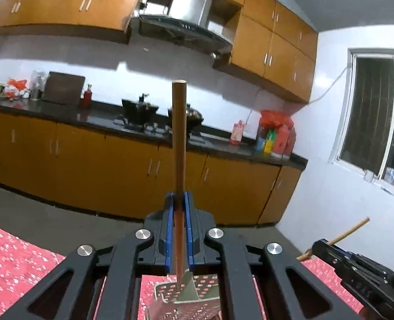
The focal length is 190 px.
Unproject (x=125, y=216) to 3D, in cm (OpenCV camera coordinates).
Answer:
(-57.0, 46.5, 141.1)

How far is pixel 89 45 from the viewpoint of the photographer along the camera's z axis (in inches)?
53.05

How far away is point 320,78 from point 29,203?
10.356ft

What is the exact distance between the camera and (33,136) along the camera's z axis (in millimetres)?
977

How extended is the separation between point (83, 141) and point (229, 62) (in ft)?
4.409

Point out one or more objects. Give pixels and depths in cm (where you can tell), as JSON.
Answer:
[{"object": "dark counter", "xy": [106, 117]}, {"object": "perforated metal scoop", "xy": [186, 305], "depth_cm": 22.0}]

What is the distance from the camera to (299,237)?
1.690m

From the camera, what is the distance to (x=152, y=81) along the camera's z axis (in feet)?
5.441

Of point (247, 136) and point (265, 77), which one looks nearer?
point (265, 77)

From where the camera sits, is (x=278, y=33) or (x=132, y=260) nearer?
(x=132, y=260)

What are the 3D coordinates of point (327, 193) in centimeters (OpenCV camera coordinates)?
(129.0, 34.4, 151.1)

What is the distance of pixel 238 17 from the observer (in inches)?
53.91

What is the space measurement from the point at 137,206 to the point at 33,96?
1.467 meters

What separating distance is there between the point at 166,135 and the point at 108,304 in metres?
1.365

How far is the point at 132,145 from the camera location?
4.073 feet

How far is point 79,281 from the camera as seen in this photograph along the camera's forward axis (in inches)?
1.84

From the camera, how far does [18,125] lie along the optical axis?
90.2 centimetres
